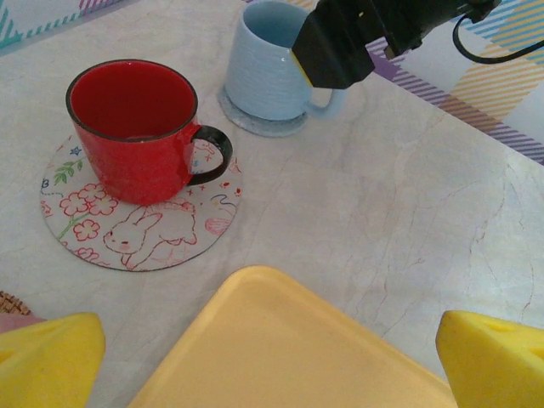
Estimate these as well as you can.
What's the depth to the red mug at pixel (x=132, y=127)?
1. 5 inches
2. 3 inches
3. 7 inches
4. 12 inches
4
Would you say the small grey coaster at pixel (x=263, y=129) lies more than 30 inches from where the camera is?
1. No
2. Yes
1
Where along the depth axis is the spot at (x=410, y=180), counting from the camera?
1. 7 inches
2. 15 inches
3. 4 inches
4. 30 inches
2
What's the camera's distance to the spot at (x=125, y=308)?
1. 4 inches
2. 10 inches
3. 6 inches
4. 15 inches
2
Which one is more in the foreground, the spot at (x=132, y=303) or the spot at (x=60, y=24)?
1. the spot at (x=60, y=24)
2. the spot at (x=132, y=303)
2
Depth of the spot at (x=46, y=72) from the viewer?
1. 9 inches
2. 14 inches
2
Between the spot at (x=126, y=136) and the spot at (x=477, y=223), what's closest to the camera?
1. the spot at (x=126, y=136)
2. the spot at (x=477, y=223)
1
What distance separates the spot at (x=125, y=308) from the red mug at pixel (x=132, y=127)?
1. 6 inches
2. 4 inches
1
